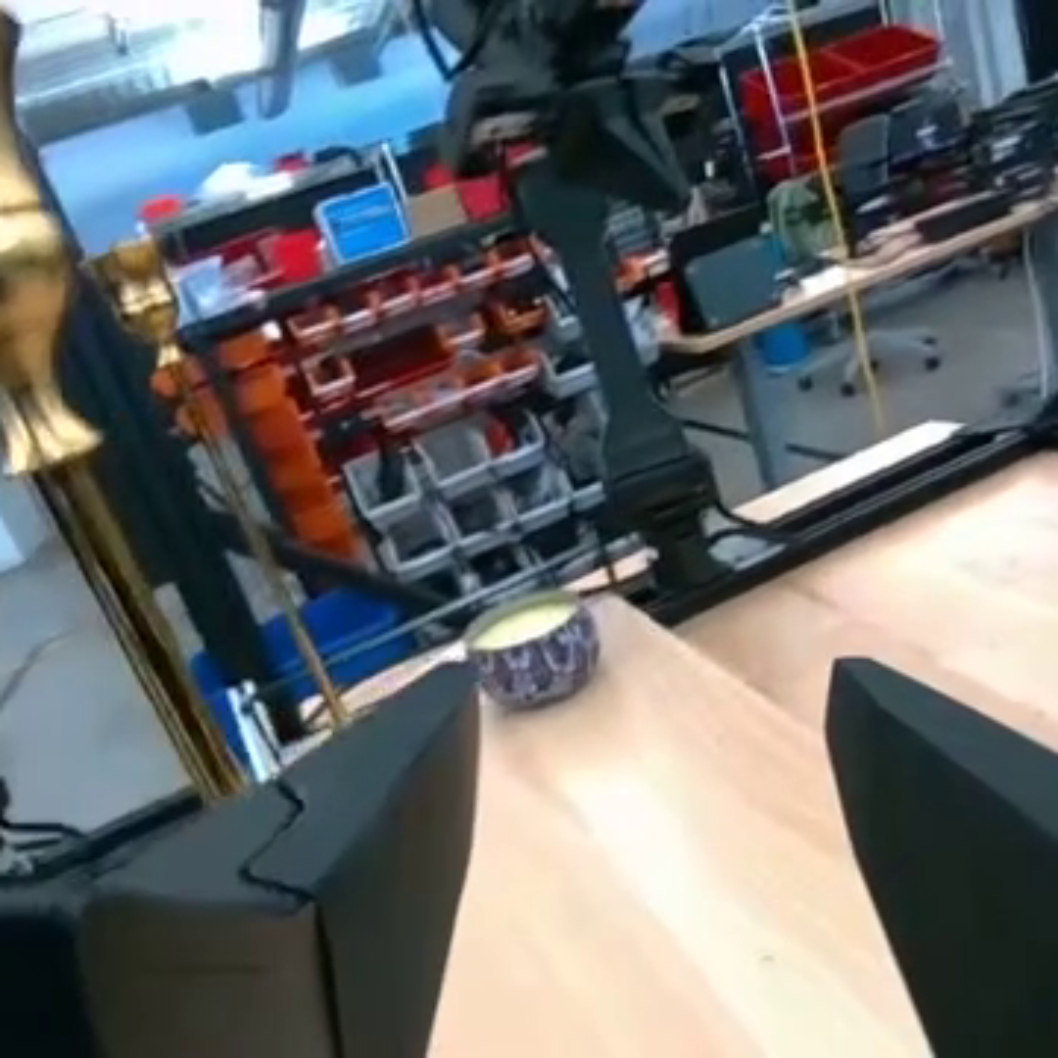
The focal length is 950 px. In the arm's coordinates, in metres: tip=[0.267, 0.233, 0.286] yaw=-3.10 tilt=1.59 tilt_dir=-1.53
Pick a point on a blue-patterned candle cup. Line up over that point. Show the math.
Blue-patterned candle cup: at (533, 642)
Going straight down, the gripper lands: below the picture
Offset right in the picture ≈ -0.073 m
Offset up in the picture ≈ 0.286 m
Picture right, in the arm's axes = (cos(yaw), sin(yaw)) = (cos(-3.10), sin(-3.10)) = (-0.999, -0.042)
Picture up, in the arm's axes = (-sin(yaw), cos(yaw)) = (0.042, -0.999)
Move = offset right × picture right + offset up × picture up = -0.073 × (-0.999, -0.042) + 0.286 × (0.042, -0.999) = (0.085, -0.283) m
Target = tip + move = (0.267, 0.233) + (0.085, -0.283) = (0.352, -0.050) m
Distance to move = √(0.085² + (-0.283)²) = 0.295 m
Lined up to begin with (within 0.02 m)? 0.295 ≥ 0.02, so no
